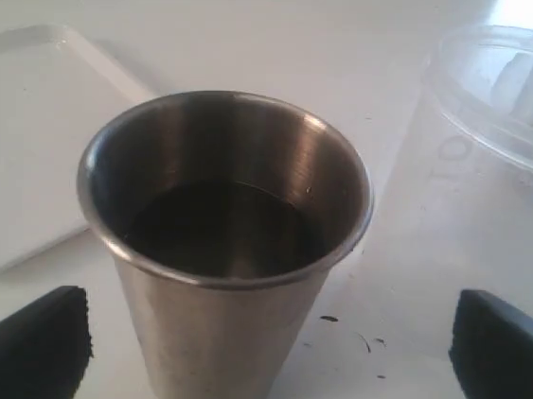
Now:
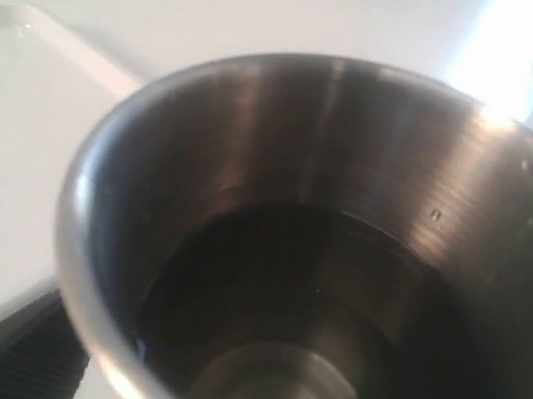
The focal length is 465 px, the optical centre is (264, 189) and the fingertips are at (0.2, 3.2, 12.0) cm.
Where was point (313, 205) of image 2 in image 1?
[226, 180]
